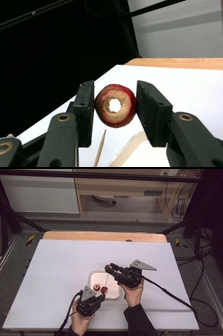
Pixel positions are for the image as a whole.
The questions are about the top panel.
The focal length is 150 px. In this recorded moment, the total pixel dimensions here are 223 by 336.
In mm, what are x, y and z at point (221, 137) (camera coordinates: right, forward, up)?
(158, 227, -78)

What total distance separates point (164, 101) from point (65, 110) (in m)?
0.428

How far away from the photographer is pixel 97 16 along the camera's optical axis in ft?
4.406

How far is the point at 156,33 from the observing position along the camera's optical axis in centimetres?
168.3

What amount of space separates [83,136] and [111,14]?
1541mm

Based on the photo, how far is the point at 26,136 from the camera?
417 millimetres

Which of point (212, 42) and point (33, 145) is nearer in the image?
point (33, 145)

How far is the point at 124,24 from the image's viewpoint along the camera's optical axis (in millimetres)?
1480

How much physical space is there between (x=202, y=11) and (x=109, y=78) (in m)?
1.229

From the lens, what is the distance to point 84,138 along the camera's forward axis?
7.4 cm

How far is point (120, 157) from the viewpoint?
0.806ft

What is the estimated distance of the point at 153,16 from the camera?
1611mm

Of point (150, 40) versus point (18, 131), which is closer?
point (18, 131)

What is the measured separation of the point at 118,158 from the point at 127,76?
1.029 feet

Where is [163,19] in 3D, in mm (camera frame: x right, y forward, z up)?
(524, 1562, 654)

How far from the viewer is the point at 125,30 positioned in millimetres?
1499

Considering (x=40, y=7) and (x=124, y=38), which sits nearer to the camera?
(x=40, y=7)
